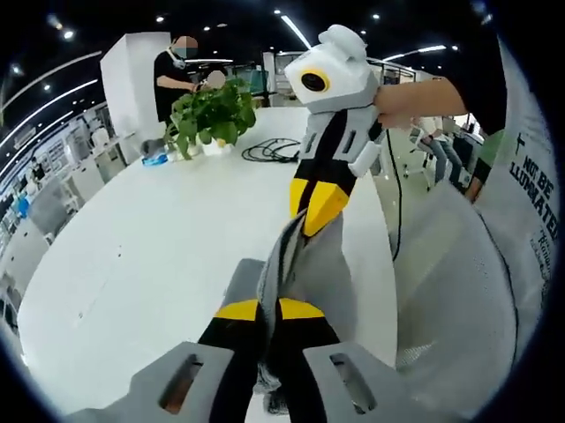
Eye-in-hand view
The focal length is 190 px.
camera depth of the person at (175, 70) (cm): 106.9
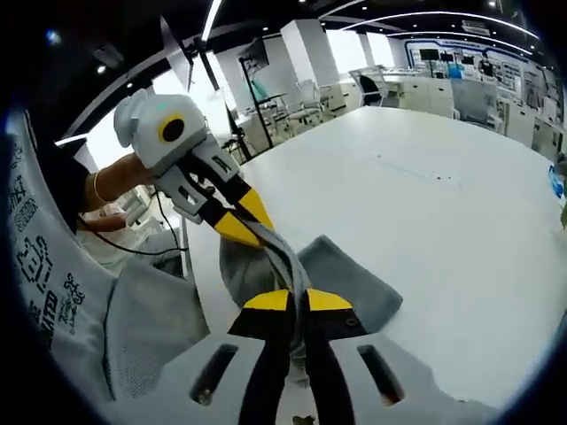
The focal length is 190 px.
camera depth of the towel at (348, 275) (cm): 27.0
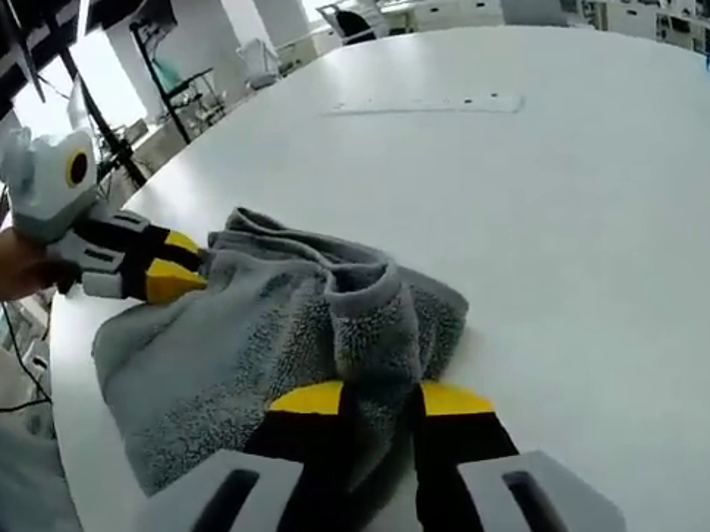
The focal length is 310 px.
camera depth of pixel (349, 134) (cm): 32.5
